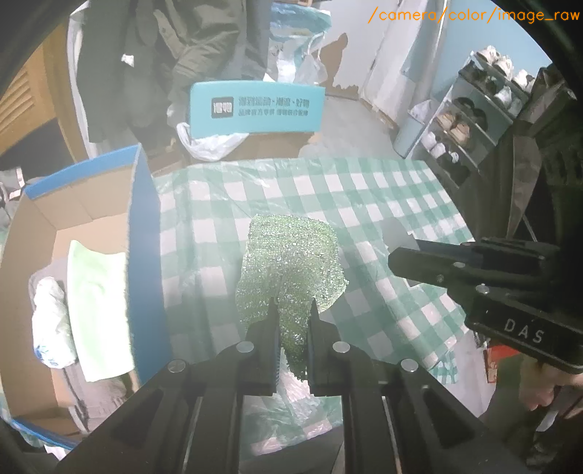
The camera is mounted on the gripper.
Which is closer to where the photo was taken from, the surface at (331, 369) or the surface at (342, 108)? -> The surface at (331, 369).
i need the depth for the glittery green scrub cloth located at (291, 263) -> Approximately 120 millimeters.
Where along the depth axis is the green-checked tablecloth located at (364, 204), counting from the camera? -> About 388 millimeters.
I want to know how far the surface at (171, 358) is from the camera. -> Maybe 192 millimeters.
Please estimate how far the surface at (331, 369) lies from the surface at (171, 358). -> I'd say 201 millimeters.
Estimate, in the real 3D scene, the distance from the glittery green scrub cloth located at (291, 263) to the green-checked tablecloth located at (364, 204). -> Around 312 millimeters, point to point.
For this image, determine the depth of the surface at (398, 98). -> Roughly 1307 millimeters.
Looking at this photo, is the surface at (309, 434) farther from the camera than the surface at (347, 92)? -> No.
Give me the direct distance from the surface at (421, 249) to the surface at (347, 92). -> Roughly 1941 millimeters.
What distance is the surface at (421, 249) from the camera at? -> Estimated at 130 millimeters.
